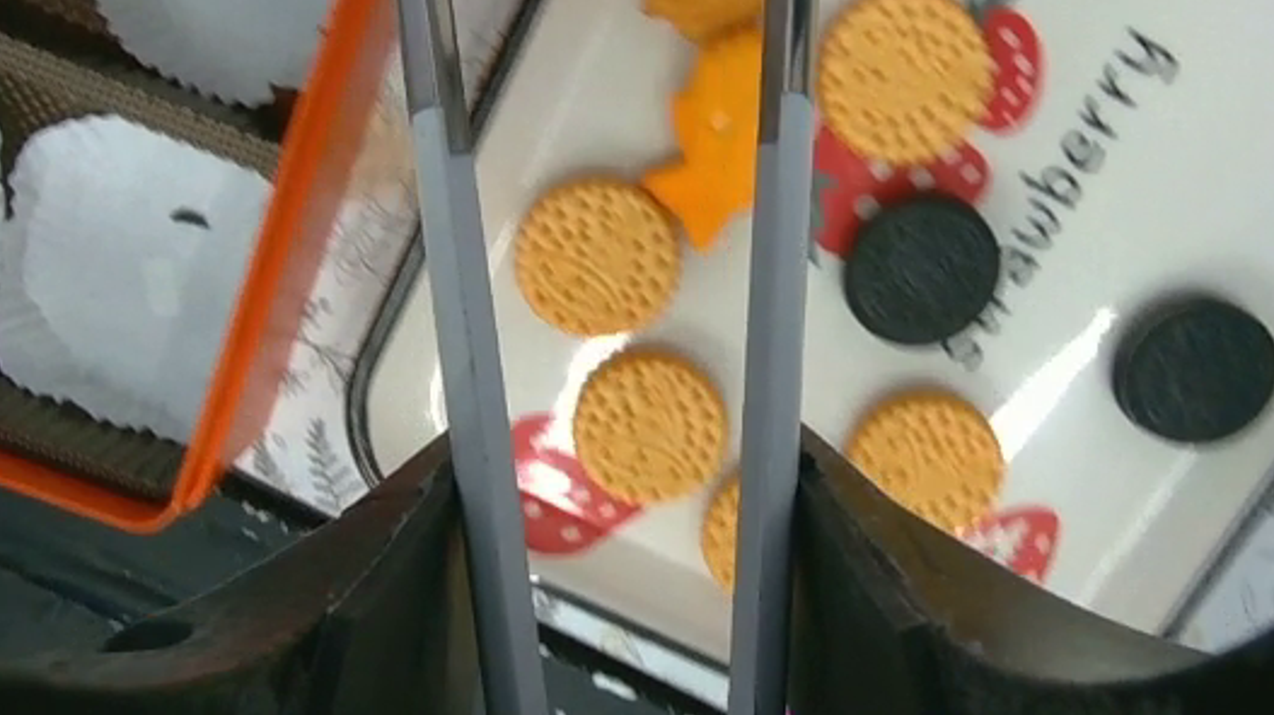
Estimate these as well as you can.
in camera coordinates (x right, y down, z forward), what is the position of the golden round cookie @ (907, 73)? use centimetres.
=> (7.5, -6.7, 29.0)
